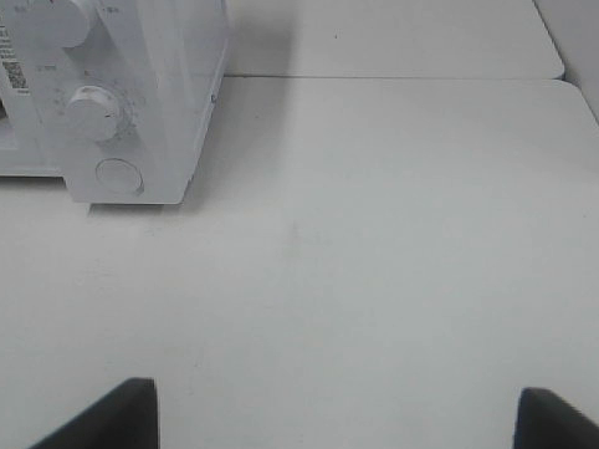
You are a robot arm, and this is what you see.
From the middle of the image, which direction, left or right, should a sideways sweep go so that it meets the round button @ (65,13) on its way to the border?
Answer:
left
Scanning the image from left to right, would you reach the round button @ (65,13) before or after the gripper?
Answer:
before
